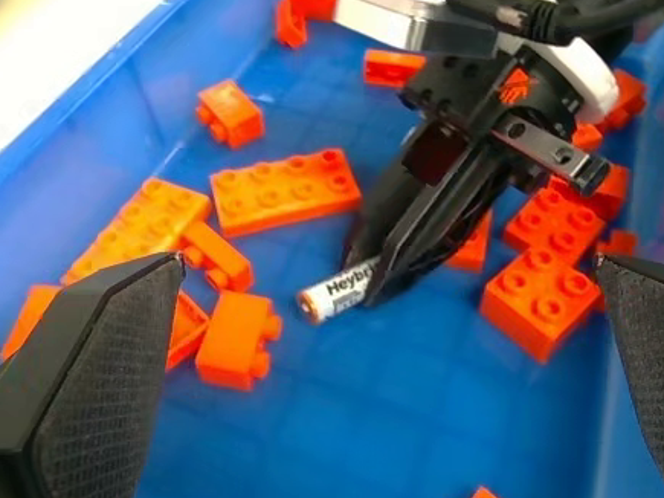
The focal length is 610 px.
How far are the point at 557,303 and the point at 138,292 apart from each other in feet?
0.535

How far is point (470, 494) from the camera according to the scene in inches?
7.48

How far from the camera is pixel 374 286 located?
22.2 cm

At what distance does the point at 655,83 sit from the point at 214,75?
0.709 ft

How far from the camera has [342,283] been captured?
22.3 centimetres

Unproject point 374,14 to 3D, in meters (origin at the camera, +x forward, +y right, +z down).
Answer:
(0.167, 0.012, -0.066)

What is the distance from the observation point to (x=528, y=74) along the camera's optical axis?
0.194 metres

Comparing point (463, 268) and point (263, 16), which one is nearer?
point (463, 268)

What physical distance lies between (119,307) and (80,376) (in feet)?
0.042

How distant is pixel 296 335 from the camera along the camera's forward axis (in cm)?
22.5

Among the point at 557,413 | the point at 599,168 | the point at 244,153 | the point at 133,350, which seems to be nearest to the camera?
the point at 133,350

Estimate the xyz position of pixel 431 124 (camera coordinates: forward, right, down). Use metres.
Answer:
(0.223, 0.037, -0.046)

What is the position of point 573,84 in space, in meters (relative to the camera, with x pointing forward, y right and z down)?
(0.193, 0.079, -0.054)

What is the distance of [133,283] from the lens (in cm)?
8.2

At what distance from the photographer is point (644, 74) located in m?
0.306

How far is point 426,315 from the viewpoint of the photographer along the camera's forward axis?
22.8cm

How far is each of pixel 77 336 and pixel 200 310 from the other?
0.484 ft

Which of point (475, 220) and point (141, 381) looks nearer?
point (141, 381)

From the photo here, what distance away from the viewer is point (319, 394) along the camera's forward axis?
8.32 inches

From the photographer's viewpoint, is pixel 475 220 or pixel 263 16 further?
pixel 263 16

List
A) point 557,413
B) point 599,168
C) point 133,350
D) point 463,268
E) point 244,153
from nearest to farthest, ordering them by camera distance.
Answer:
point 133,350, point 599,168, point 557,413, point 463,268, point 244,153

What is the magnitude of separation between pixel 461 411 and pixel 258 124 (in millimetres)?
158

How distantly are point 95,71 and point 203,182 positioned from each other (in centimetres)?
6.6
